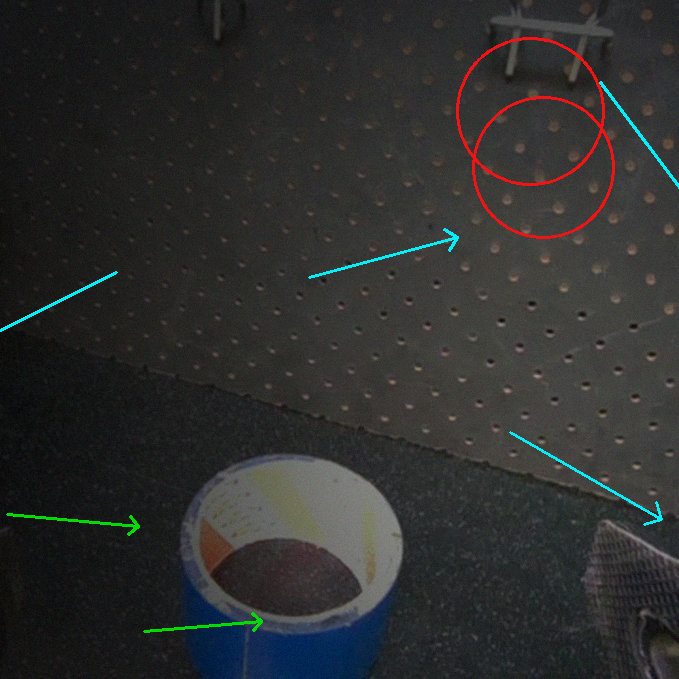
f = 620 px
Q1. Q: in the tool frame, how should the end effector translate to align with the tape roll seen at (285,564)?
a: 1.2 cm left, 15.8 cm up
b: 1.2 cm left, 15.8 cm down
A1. b

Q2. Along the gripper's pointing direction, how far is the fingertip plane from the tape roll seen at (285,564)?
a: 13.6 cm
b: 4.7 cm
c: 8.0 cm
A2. a

